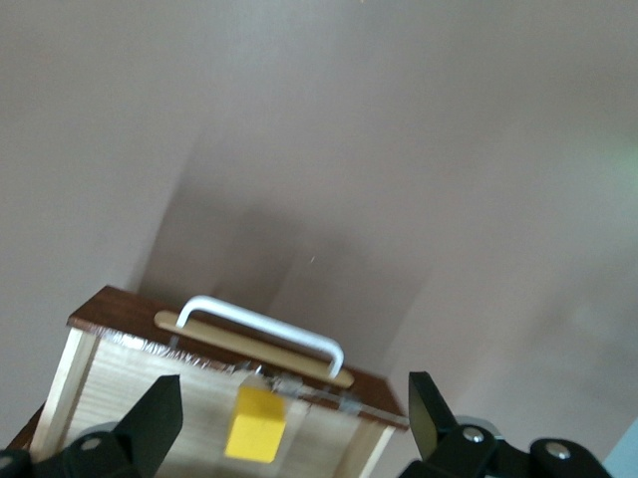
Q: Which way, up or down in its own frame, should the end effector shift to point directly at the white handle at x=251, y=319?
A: Down.
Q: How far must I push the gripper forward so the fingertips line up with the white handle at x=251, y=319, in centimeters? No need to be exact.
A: About 20 cm.
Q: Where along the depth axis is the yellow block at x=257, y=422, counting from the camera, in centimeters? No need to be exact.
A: About 37 cm.
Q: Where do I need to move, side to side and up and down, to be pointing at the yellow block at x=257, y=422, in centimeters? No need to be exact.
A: 5 cm to the left; 14 cm down.
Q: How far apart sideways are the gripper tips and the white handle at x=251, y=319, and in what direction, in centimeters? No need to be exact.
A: 5 cm to the left.
